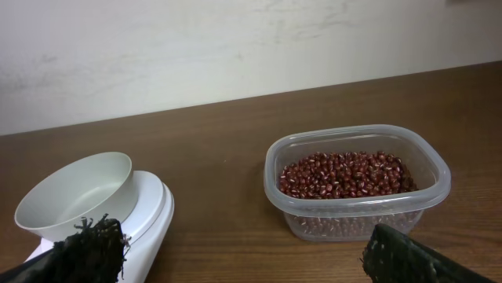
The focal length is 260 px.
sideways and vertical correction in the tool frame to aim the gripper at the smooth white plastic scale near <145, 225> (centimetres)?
11.4 centimeters to the left / 12.7 centimeters down.

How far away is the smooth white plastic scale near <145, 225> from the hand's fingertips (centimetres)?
About 22.2 centimeters.

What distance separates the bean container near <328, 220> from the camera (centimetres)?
About 22.5 centimeters.

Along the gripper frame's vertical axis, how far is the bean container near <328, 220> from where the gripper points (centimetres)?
8.6 centimeters down.

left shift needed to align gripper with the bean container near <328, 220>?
Nope.

